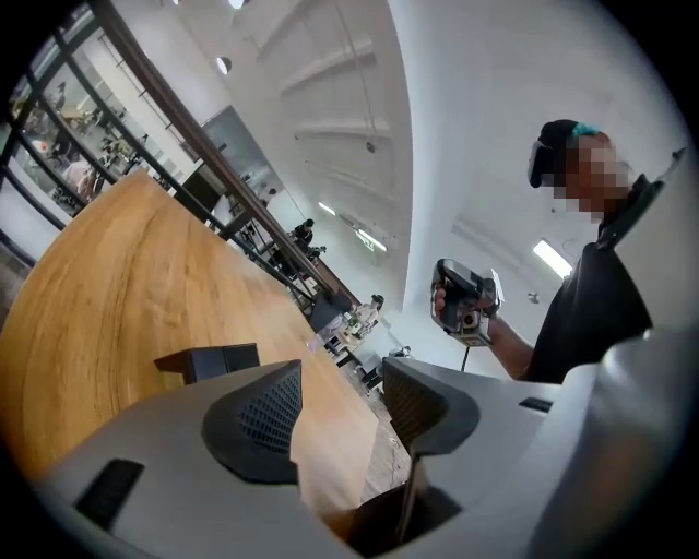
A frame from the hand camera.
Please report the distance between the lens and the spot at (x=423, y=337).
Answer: about 409.4 cm
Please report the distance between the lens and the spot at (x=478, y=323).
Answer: about 24.1 cm
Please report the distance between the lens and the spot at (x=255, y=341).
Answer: about 38.2 cm
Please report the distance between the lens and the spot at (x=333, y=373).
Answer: about 67.8 cm
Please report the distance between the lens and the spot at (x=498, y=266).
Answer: about 224.2 cm
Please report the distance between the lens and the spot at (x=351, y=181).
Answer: about 402.3 cm
